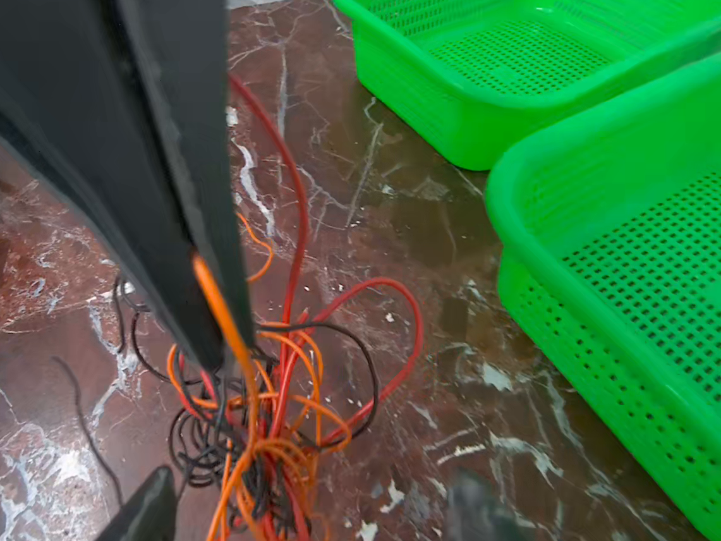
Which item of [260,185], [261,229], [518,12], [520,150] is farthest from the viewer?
[518,12]

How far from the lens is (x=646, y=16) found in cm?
51.8

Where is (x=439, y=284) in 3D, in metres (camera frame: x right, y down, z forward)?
(0.058, 0.009, 0.341)

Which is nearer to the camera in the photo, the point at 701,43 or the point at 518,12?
the point at 701,43

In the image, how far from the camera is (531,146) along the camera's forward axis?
287 millimetres

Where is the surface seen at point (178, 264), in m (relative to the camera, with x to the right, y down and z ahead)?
(-0.027, -0.001, 0.061)

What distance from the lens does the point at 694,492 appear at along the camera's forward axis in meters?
0.244

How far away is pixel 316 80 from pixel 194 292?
18.13 inches

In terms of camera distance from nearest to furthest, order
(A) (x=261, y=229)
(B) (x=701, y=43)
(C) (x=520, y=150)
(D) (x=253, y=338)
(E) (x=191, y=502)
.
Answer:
(D) (x=253, y=338), (E) (x=191, y=502), (C) (x=520, y=150), (A) (x=261, y=229), (B) (x=701, y=43)

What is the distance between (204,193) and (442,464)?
0.252m

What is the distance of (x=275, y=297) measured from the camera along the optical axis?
1.041ft

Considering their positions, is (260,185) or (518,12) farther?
(518,12)

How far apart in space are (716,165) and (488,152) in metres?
0.228

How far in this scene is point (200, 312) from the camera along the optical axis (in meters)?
0.066

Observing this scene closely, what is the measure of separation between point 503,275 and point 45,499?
12.28 inches

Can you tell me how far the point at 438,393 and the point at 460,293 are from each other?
7.8 centimetres

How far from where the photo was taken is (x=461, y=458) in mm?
274

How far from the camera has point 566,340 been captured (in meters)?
0.272

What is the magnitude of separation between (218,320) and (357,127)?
0.395 m

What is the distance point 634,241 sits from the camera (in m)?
0.380

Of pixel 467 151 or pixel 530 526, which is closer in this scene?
pixel 530 526

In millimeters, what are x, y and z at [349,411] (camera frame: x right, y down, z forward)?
(-9, 83, 280)

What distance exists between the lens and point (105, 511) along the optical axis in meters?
0.230
